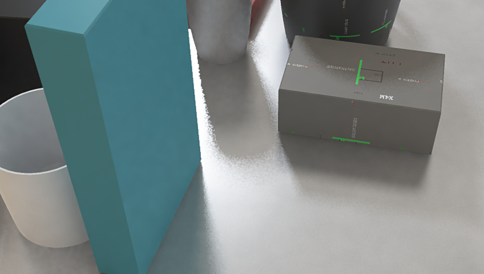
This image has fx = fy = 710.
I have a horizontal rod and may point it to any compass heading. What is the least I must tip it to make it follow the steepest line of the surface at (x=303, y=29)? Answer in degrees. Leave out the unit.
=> 83
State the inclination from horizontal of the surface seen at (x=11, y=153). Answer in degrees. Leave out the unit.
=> 88
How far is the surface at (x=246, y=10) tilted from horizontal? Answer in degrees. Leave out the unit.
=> 87
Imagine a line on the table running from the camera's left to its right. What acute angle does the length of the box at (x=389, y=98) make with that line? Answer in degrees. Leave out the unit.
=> 14
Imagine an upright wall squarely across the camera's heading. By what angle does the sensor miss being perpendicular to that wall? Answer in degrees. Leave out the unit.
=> 44
